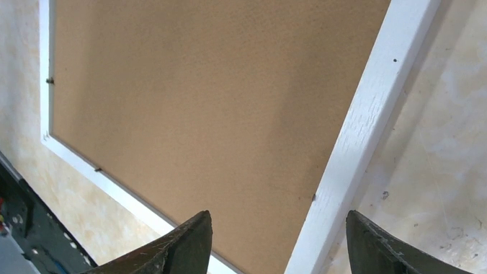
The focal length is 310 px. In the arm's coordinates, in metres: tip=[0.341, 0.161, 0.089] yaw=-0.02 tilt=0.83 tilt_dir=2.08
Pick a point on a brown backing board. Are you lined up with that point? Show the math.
Brown backing board: pixel (205, 86)
Where the gripper would land, going straight down: (318, 196)
Gap right in the picture ≈ -0.092 m
Gap up in the picture ≈ 0.069 m
Picture right, in the arm's axes = (cos(yaw), sin(yaw)) = (cos(-0.02), sin(-0.02)) = (1.000, -0.020)
Picture up, in the arm's axes = (-sin(yaw), cos(yaw)) = (0.020, 1.000)
Move = gap right × picture right + gap up × picture up = -0.092 × (1.000, -0.020) + 0.069 × (0.020, 1.000) = (-0.091, 0.071) m
Goal = tip + move = (0.341, 0.161) + (-0.091, 0.071) = (0.250, 0.232) m
Length of the move = √((-0.091)² + 0.071²) = 0.115 m
Lined up (within 0.02 m)? 0.115 ≥ 0.02, so no
